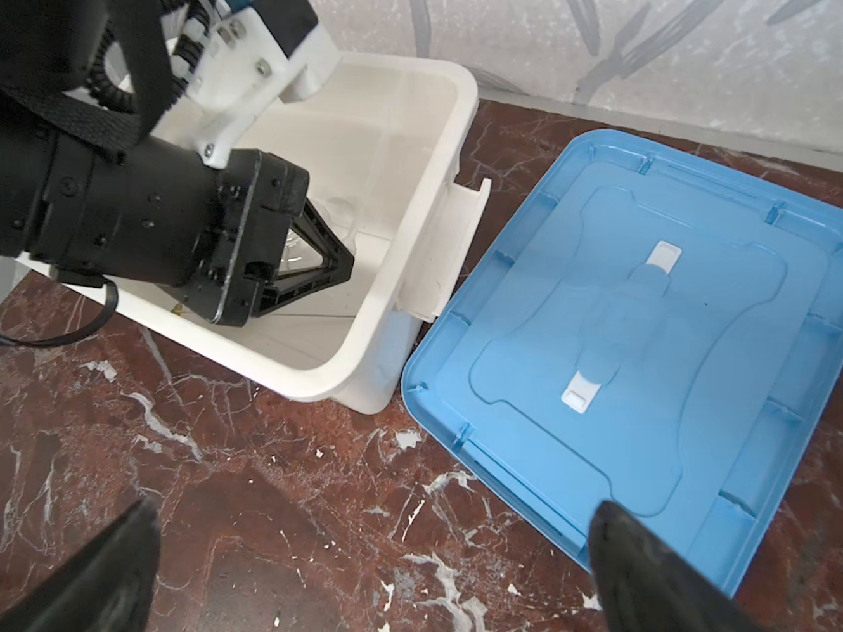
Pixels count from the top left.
Suppose the lens faces south horizontally: is the blue plastic lid more to the west or east of the image centre?
Answer: west
Of the gripper's left or right sides in the wrist camera view, which one lacks the blue plastic lid?
Answer: left
